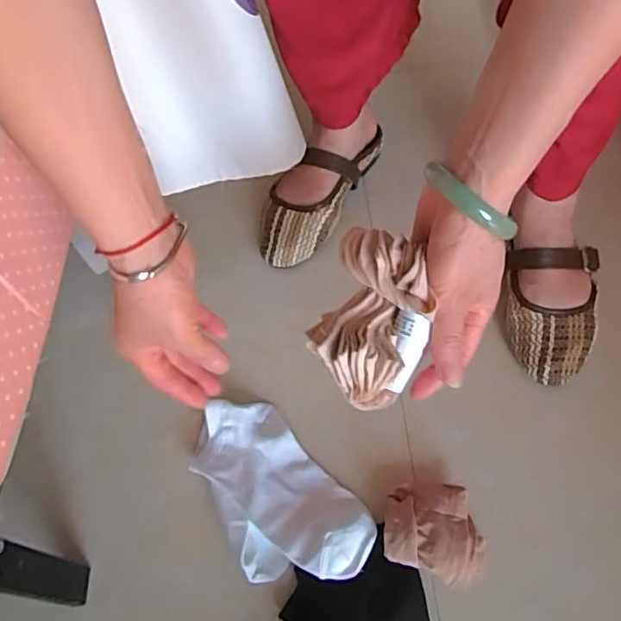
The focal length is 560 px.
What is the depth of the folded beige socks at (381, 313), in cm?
34.9
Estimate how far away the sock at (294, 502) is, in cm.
49.4
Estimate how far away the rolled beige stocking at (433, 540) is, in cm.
46.4
